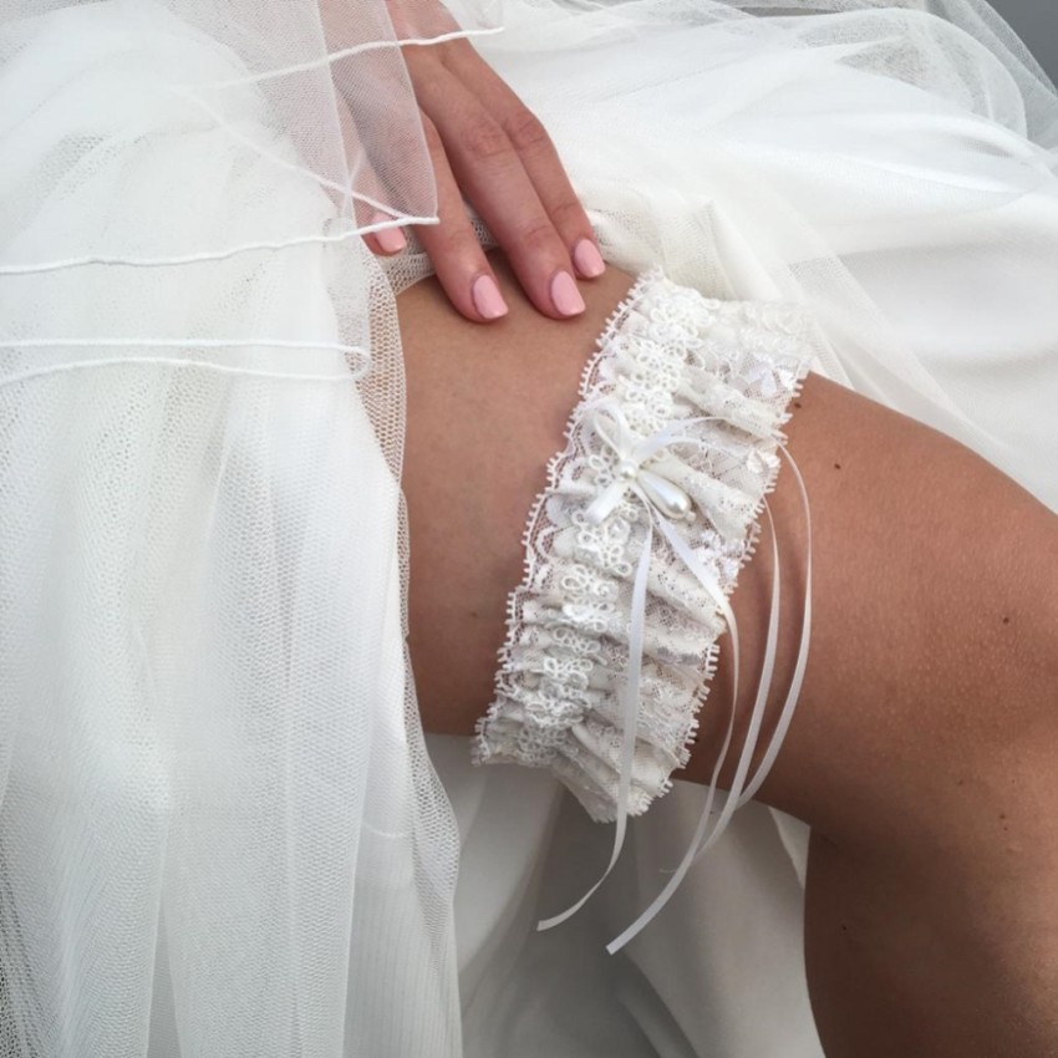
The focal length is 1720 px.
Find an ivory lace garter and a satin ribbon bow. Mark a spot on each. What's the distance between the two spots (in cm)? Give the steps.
Ivory lace garter: at (647, 554), depth ≈ 54.1 cm
Satin ribbon bow: at (664, 517), depth ≈ 54.8 cm
Gap across the image ≈ 1.3 cm
Depth gap = 54.8 − 54.1 = 0.7 cm
Straight-line distance = √(gap across the image² + depth gap²) = √(1.3² + 0.7²) = 1.5 cm
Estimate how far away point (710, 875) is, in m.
0.69
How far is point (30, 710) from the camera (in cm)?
50.6
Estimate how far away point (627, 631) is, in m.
0.55
